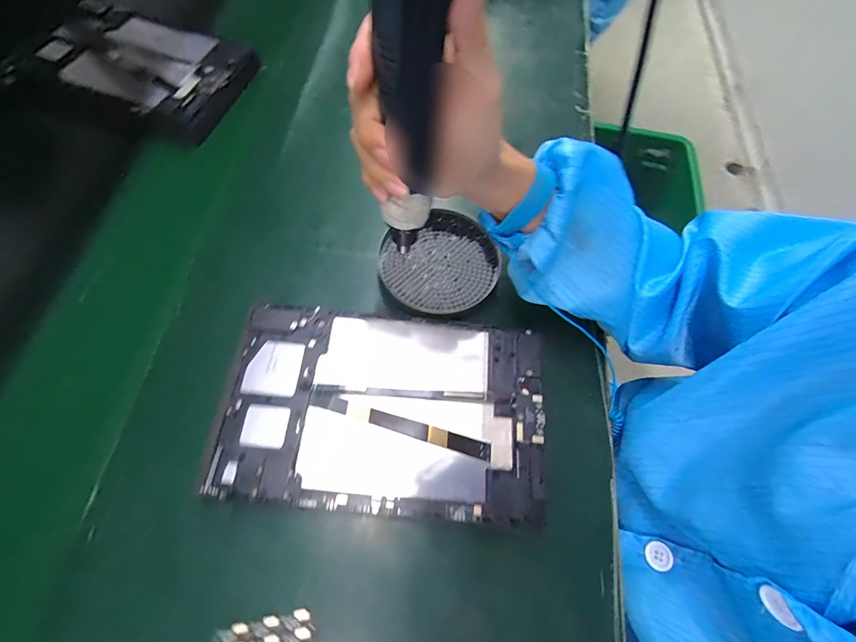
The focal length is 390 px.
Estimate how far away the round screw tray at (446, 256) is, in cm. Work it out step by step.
Edge pixels: (378, 263), (500, 263)
Actual size: about 11.8 cm
Apparent size = 500 - 378 = 122 px
Distance = focal length * actual size / apparent size = 390 * 11.8 / 122 = 37.7 cm
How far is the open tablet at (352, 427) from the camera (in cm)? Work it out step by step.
Edge pixels: (224, 405), (545, 440)
Actual size: about 25.0 cm
Apparent size = sqrt((545 - 224)^2 + (440 - 405)^2) = 323 px
Distance = focal length * actual size / apparent size = 390 * 25.0 / 323 = 30.2 cm
